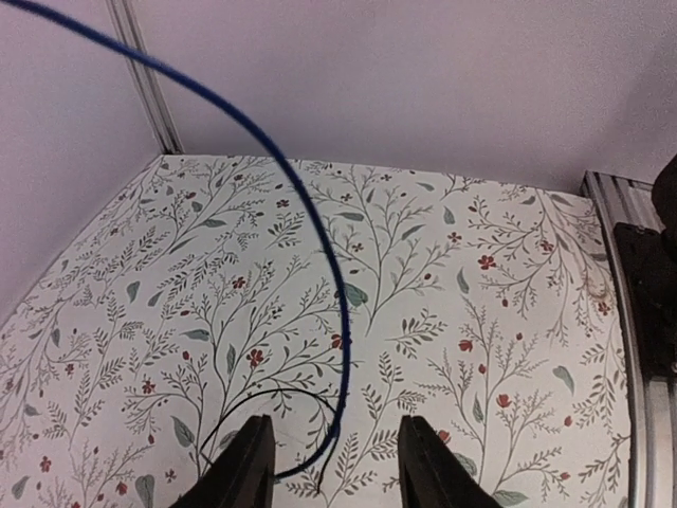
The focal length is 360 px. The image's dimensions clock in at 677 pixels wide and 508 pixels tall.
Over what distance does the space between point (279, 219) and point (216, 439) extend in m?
0.255

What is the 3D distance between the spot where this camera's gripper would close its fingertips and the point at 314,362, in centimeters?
19.7

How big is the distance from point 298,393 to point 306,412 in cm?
1.8

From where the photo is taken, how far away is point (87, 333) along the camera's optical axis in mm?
328

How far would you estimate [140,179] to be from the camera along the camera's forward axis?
1.804ft

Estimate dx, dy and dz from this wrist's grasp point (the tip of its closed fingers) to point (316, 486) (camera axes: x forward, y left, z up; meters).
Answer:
(0.119, 0.013, -0.112)

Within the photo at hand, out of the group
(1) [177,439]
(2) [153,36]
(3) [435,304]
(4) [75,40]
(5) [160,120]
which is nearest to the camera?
(1) [177,439]

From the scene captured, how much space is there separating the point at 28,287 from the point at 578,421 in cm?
68.1

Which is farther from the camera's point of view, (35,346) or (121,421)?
(35,346)

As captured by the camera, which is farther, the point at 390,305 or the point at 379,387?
the point at 390,305

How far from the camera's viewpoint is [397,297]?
1.053 feet

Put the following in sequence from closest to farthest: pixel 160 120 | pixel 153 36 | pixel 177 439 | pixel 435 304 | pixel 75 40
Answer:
pixel 177 439, pixel 435 304, pixel 75 40, pixel 153 36, pixel 160 120

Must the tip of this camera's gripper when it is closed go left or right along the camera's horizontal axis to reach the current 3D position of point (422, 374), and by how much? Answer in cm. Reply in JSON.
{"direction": "right", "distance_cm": 6.8}

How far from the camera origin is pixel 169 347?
30.9cm

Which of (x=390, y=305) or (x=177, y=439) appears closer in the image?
(x=177, y=439)

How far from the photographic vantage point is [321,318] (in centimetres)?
31.6

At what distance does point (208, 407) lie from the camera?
0.865 feet

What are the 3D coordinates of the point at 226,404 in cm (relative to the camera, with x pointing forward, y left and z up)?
(26.5, 8.8, -12.6)

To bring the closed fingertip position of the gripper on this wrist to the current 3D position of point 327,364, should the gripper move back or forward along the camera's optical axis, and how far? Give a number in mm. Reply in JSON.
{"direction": "forward", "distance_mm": 189}

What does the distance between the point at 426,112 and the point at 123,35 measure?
0.524 meters

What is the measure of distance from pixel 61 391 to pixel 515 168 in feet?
2.052

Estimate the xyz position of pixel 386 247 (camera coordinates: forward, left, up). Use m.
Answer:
(0.368, -0.053, 0.002)

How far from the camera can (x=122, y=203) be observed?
50.3 centimetres

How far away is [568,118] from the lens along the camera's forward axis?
1.255 ft

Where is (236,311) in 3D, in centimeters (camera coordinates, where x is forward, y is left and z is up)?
(33.1, 9.4, -5.9)

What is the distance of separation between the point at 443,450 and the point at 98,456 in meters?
0.310

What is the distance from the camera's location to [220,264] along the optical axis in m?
0.379
